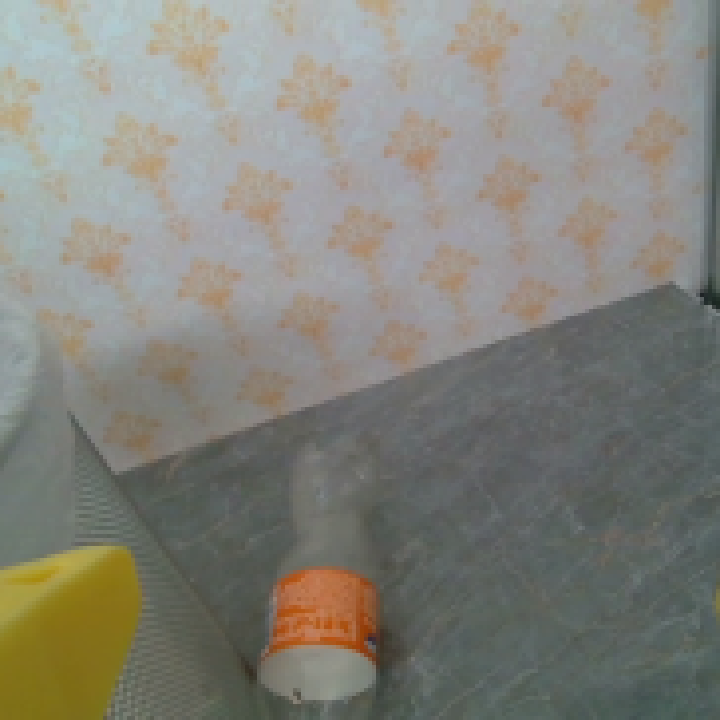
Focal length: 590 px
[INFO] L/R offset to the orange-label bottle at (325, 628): 5.9 cm left
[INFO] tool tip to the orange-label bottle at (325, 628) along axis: 16.3 cm
